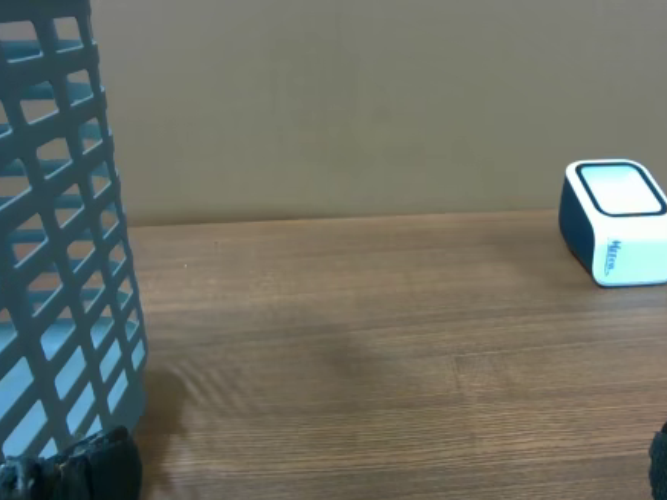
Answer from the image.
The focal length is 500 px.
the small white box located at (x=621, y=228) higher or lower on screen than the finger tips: higher
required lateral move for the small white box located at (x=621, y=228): right
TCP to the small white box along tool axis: 13.9 inches
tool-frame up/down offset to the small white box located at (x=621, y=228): 3.4 inches down
